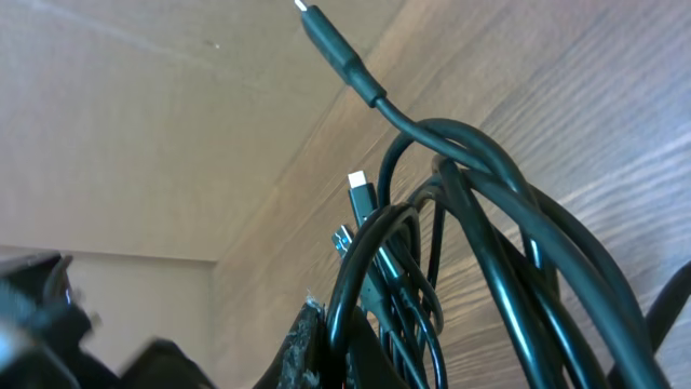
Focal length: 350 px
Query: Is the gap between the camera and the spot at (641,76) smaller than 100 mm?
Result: no
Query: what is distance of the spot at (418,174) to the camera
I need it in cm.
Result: 44.0 cm
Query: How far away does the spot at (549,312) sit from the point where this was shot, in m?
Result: 0.083 m
